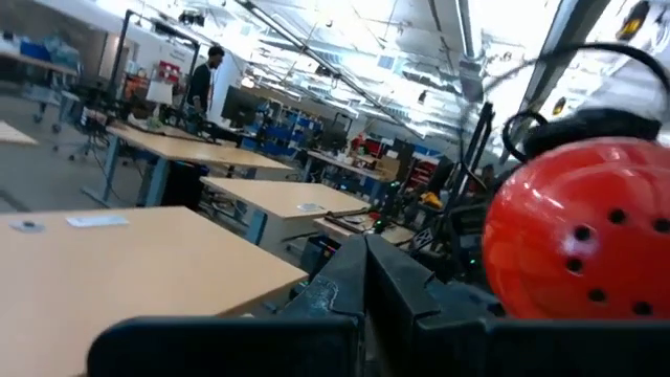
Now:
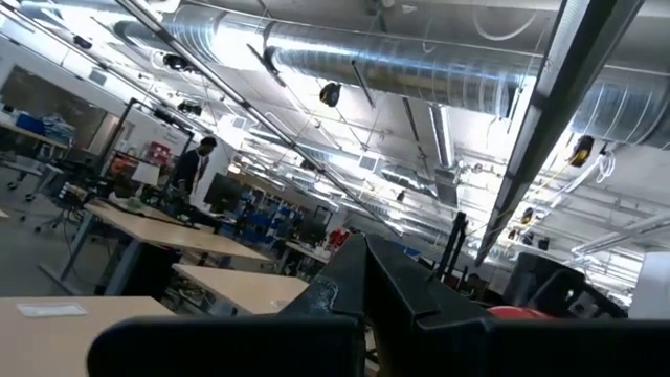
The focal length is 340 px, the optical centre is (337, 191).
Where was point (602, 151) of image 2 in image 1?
[658, 19]
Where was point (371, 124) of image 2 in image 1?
[387, 16]
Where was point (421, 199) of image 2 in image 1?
[444, 98]
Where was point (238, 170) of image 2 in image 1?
[251, 83]
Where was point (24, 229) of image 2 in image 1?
[60, 159]
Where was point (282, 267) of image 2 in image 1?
[306, 176]
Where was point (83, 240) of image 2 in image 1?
[114, 163]
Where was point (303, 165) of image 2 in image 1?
[318, 72]
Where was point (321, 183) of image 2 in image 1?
[339, 90]
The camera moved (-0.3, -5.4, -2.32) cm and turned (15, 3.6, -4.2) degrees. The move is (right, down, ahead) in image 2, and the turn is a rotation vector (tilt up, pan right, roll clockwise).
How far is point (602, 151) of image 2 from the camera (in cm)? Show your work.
In image 1: (658, 19)
Lens distortion: small
Corrected for the turn = (658, 19) rotated by (-15, -3.6, 4.2) degrees = (604, 145)
Parallax in y = 145 - 151 = -6 px, too small to triangulate
Depth by eye ≈ 317.5 cm
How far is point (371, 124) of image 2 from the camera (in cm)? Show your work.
In image 1: (387, 16)
Lens distortion: small
Corrected for the turn = (387, 16) rotated by (-15, -3.6, 4.2) degrees = (370, 121)
Parallax in y = 121 - 124 = -3 px, too small to triangulate
Depth by eye ≈ 485.1 cm
